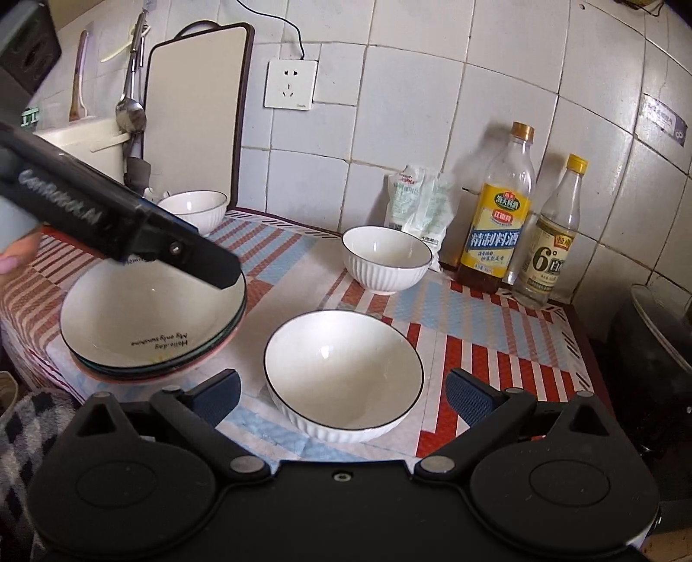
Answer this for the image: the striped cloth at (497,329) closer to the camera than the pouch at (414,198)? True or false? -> true
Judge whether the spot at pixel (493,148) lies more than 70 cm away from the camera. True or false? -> false
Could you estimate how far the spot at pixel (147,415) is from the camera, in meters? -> ~0.074 m
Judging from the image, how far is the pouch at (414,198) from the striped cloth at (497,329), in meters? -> ~0.232 m
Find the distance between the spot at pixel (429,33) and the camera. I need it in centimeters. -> ~34.4 cm
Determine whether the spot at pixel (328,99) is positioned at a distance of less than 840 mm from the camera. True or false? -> true
